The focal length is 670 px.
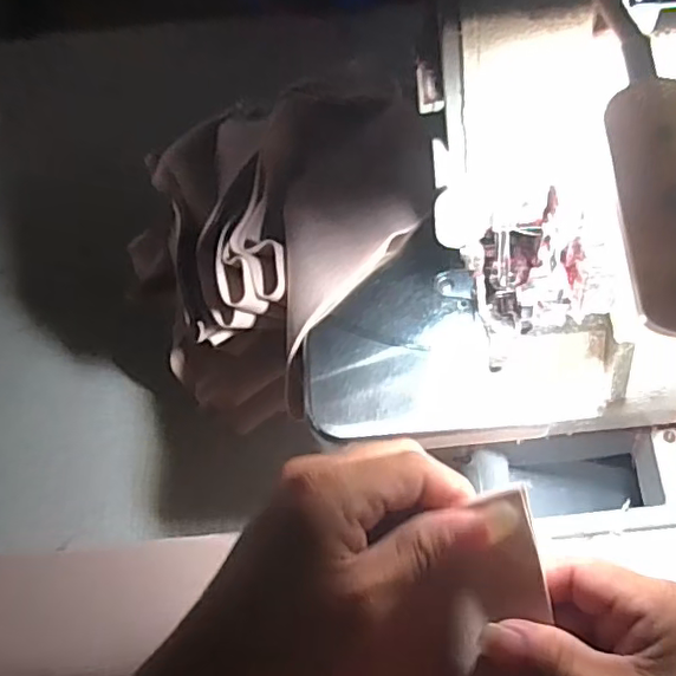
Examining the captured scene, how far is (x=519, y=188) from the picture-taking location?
0.852ft

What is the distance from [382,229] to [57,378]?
256 mm

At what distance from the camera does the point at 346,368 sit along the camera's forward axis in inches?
12.85

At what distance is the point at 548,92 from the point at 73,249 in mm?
400

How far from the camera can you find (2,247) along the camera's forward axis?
1.768ft

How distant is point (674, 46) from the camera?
0.749 feet

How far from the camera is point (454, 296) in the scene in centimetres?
33.4

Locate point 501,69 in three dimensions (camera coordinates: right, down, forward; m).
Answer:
(0.058, -0.089, 0.231)

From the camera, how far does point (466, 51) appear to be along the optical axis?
0.228 meters

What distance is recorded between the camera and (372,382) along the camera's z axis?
320mm

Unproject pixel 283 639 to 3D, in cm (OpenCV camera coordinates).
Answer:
(-1.5, 9.3, 20.2)

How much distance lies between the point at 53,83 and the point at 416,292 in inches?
14.71

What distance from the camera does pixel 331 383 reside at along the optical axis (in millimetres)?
323

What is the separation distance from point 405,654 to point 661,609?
88 millimetres

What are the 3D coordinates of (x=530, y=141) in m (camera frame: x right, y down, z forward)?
(0.074, -0.071, 0.248)

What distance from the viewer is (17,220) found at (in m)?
0.547

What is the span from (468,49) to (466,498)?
0.149 m

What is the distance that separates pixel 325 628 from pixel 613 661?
0.095m
